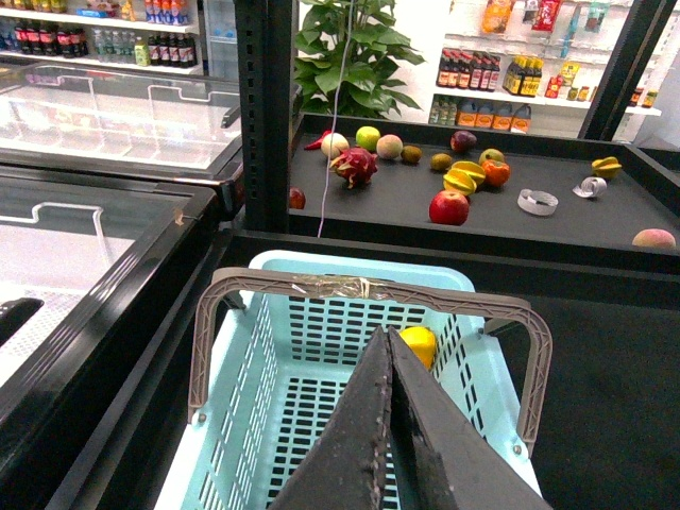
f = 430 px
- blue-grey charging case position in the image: not found
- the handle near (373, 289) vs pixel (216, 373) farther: pixel (216, 373)
